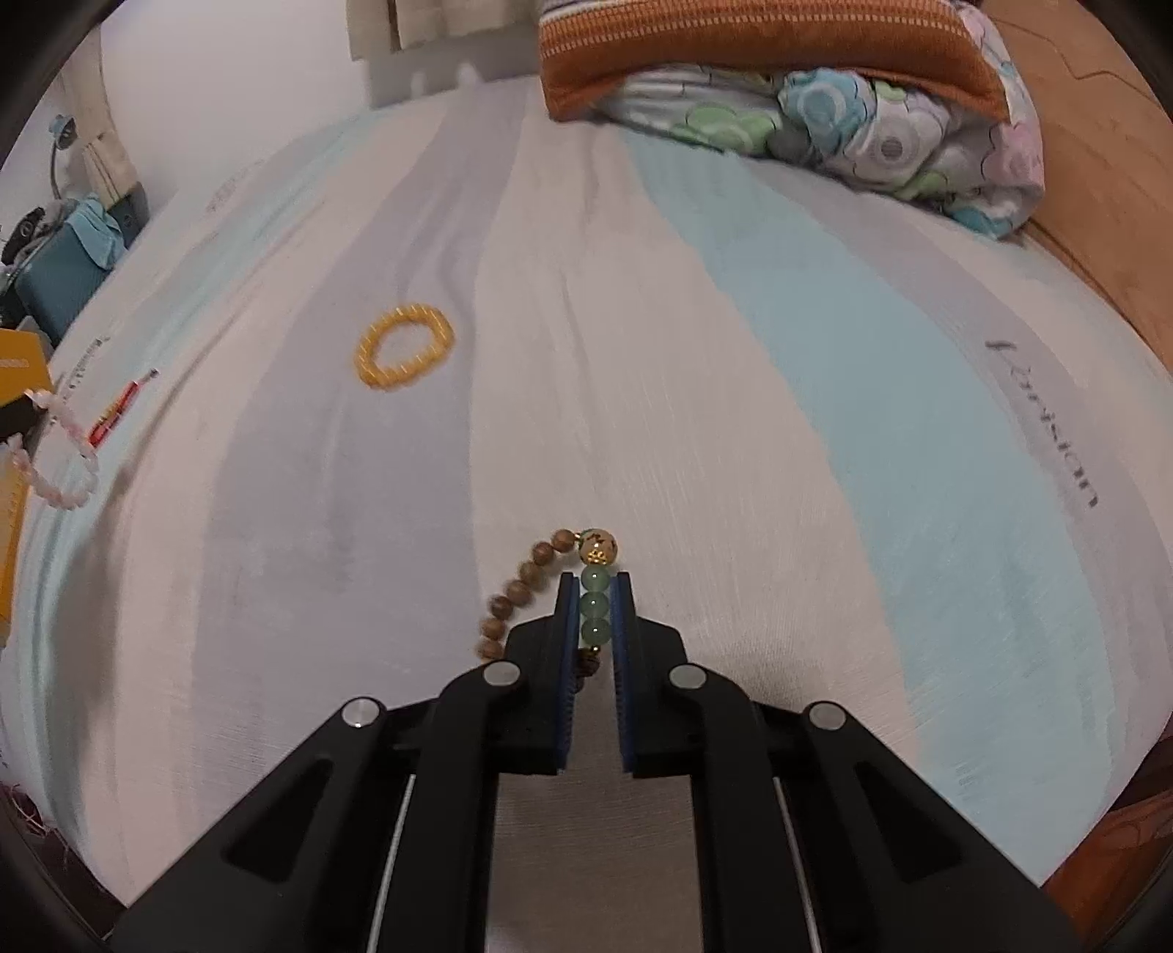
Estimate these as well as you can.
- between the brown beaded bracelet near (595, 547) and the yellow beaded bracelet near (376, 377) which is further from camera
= yellow beaded bracelet
